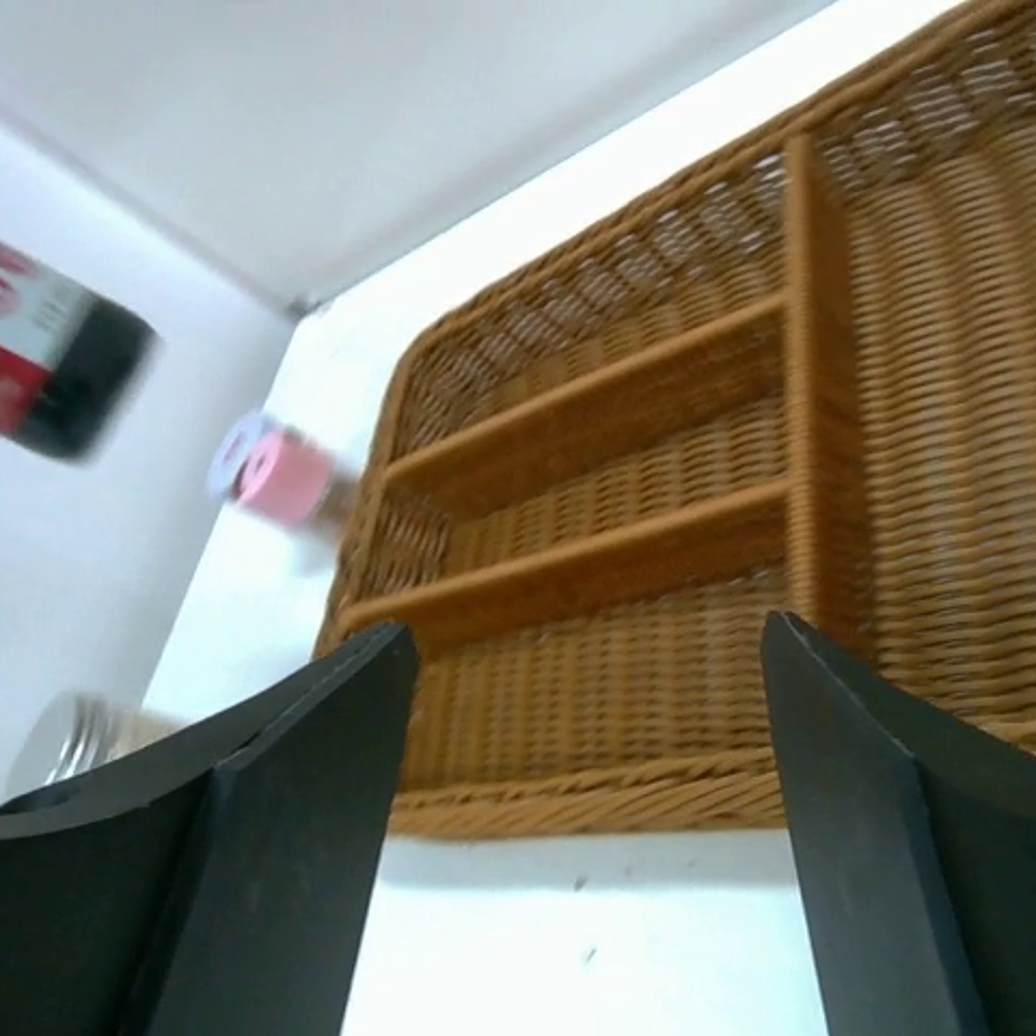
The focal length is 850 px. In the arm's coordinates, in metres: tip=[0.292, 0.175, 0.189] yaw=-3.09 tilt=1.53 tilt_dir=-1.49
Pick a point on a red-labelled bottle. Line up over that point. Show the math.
Red-labelled bottle: at (29, 355)
Where the gripper would land: (951, 840)
Error right in the image ≈ -0.226 m
Error up in the image ≈ 0.178 m
Image right, in the arm's axes = (cos(yaw), sin(yaw)) = (cos(-3.09), sin(-3.09)) = (-0.999, -0.052)
Image up, in the arm's axes = (-sin(yaw), cos(yaw)) = (0.052, -0.999)
Move = error right × image right + error up × image up = -0.226 × (-0.999, -0.052) + 0.178 × (0.052, -0.999) = (0.235, -0.166) m
Target = tip + move = (0.292, 0.175) + (0.235, -0.166) = (0.527, 0.009) m
Length of the move = √(0.235² + (-0.166)²) = 0.288 m
Lined up to begin with (within 0.02 m)? 0.288 ≥ 0.02, so no
